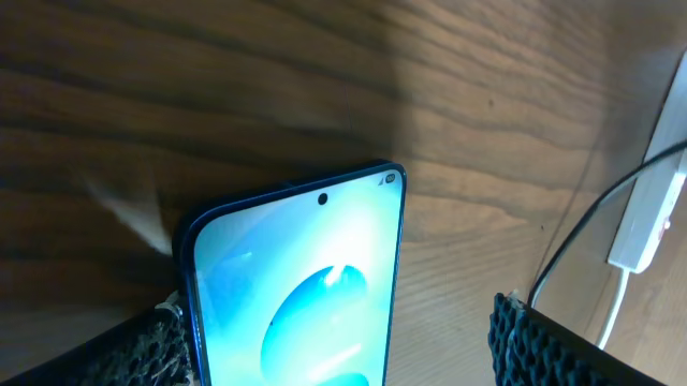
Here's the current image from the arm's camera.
forward fingertip travel left to the phone:
0.010 meters.
TCP correction for the phone:
Left: 0.016 meters; up: 0.015 meters.
